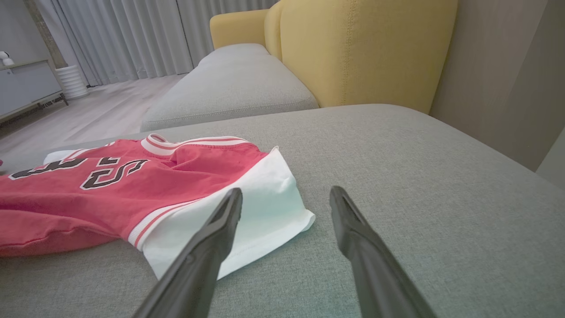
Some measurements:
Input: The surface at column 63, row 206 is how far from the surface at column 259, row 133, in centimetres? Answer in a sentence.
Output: The vector from the surface at column 259, row 133 to the surface at column 63, row 206 has a length of 25.4 centimetres.
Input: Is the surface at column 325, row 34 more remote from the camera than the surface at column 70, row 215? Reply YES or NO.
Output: YES
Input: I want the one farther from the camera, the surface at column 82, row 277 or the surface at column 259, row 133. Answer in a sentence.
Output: Comparing how far the surface at column 82, row 277 and the surface at column 259, row 133 are from the camera, the farther is the surface at column 259, row 133.
